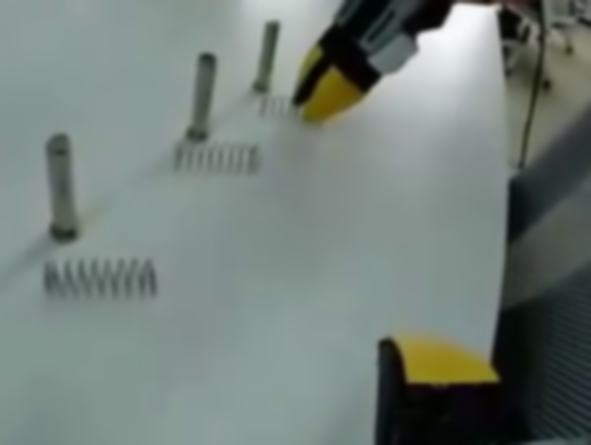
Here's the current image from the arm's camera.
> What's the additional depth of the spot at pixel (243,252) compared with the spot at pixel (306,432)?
6.4cm
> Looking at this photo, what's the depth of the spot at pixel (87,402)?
17.1cm
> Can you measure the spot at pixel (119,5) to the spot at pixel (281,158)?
30.3cm
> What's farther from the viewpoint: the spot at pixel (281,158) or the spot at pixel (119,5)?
the spot at pixel (119,5)
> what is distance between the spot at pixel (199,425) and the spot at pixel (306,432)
4.3cm
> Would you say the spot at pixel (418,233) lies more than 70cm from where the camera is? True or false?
false
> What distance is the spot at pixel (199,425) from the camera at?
17.8cm
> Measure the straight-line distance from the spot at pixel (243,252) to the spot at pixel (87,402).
11.1cm
